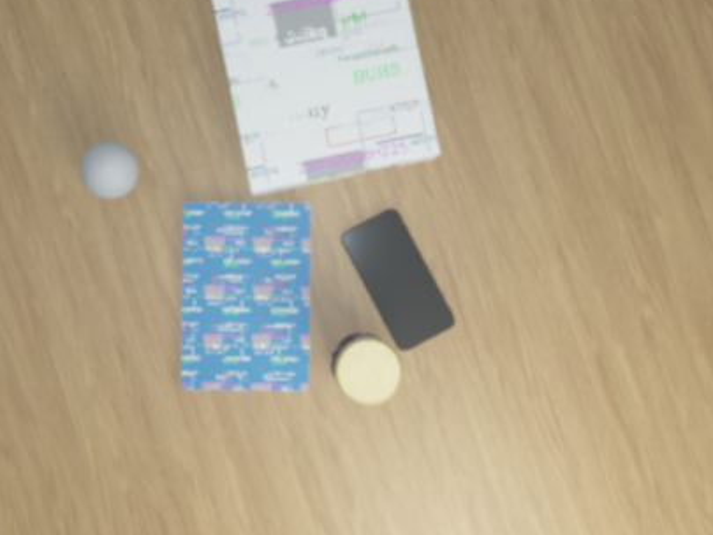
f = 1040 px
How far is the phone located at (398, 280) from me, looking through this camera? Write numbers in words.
one hundred twenty-three centimetres
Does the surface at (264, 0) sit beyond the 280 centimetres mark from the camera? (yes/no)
no
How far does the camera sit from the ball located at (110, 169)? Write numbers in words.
one hundred fifteen centimetres
